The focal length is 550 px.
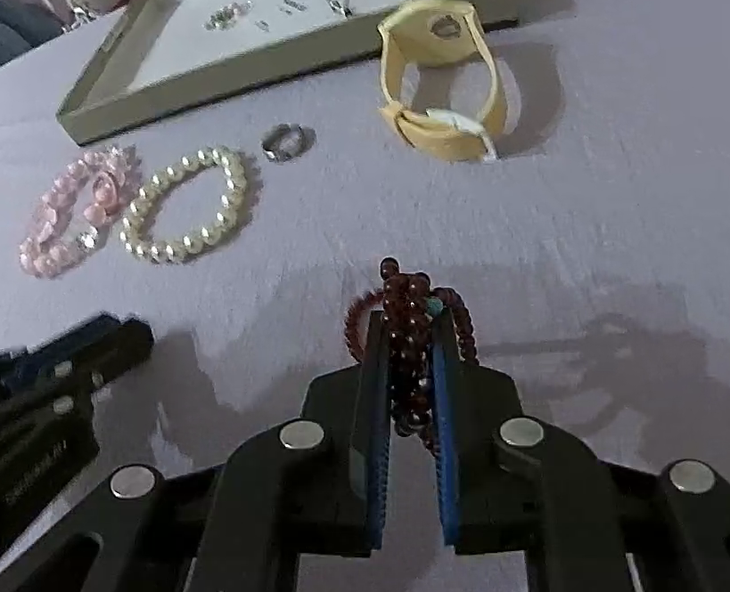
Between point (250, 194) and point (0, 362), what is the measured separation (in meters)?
0.135

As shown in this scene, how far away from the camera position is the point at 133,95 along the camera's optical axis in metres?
0.292

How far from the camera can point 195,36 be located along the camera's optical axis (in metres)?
0.359

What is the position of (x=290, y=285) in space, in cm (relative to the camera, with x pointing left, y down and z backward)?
(2.9, -0.4, -21.1)

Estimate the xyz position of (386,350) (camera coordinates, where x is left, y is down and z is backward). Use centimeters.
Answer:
(-0.4, 1.1, -10.6)

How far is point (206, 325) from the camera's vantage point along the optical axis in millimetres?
214

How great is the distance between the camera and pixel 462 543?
2.71 inches

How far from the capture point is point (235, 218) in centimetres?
23.5

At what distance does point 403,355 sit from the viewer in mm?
113

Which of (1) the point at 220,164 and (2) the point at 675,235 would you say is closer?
(2) the point at 675,235

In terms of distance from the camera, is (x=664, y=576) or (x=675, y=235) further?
(x=675, y=235)

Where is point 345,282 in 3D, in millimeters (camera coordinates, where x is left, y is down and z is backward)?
(7, -5, -203)

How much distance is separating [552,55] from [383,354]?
0.642ft

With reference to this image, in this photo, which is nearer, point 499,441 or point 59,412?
point 499,441

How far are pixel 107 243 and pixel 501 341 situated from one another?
203mm

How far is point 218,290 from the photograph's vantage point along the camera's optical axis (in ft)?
0.728

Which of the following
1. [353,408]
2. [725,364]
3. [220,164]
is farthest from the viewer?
[220,164]

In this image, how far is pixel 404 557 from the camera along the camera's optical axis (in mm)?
147

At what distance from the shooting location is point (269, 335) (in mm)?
202

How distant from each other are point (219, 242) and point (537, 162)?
0.138 metres

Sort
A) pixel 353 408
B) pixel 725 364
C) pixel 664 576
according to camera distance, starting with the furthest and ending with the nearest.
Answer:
pixel 725 364
pixel 353 408
pixel 664 576

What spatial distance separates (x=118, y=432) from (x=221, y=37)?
0.274m

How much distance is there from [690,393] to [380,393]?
4.14 inches
